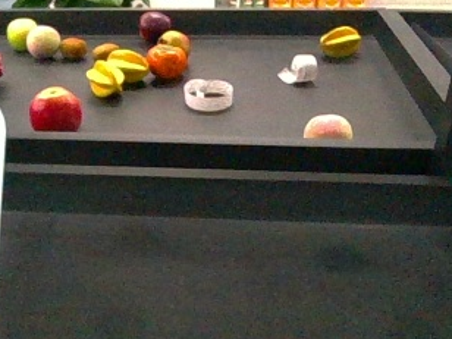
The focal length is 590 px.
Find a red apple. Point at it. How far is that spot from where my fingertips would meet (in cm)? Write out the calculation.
Where the fingertips would meet: at (216, 295), depth ≈ 10.0 cm
Red apple: at (55, 106), depth ≈ 103.9 cm
Ahead = object depth − fingertip depth = 103.9 − 10.0 = 93.9 cm
Right of the fingertips ≈ -21.4 cm
Down from the fingertips ≈ -12.5 cm
Straight-line distance = √(ahead² + right² + down²) = √(93.9² + (-21.4)² + (-12.5)²) = 97.1 cm
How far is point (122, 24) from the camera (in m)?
1.54
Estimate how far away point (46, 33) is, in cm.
135.9
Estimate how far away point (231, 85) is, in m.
1.21
